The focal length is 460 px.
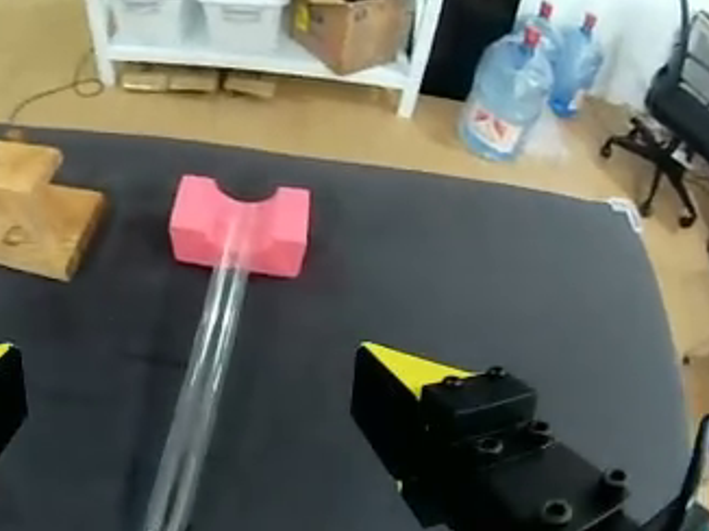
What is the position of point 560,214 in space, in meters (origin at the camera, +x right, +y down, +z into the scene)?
(0.192, -0.037, 0.391)

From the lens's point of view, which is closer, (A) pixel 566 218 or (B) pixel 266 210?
(B) pixel 266 210

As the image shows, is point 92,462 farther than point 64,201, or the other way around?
point 64,201

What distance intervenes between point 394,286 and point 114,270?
0.599ft

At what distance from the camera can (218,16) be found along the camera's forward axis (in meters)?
1.265

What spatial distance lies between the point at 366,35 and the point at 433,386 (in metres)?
1.481

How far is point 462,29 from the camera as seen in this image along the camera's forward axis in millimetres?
1514

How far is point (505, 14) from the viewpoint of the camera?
1456 mm

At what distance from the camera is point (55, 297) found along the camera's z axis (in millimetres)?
239

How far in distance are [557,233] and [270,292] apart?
0.253 m

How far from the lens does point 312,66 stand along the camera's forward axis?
1446 millimetres

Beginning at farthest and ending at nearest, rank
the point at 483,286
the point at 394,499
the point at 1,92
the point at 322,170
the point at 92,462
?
the point at 1,92 > the point at 322,170 > the point at 483,286 > the point at 394,499 > the point at 92,462

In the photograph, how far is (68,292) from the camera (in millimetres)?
244

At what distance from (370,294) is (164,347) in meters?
0.132

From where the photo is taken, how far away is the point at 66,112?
1.323 metres

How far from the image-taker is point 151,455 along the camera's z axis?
21.0cm

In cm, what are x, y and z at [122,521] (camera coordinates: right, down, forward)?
(-10.2, 13.6, 18.7)

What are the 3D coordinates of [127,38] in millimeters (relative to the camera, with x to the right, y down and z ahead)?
(-761, -795, 1316)

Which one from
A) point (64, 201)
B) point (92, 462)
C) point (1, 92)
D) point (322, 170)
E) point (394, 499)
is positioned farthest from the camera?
point (1, 92)

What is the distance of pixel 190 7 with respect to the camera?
1315 mm

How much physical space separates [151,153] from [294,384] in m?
0.210

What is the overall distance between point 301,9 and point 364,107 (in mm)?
421

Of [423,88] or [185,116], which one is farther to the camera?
[423,88]
